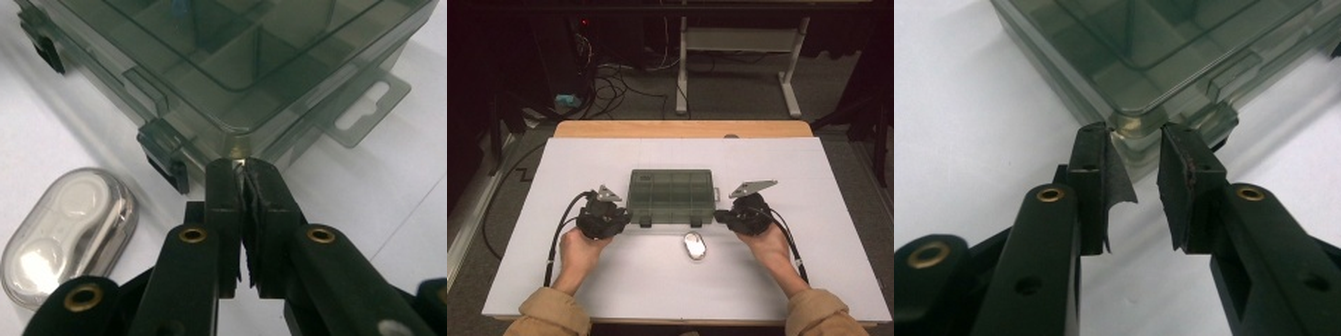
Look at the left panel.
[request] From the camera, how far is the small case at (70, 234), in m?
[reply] About 0.132 m.
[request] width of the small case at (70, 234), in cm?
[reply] About 4.3 cm.
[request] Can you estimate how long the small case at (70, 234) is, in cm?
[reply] About 6.2 cm.
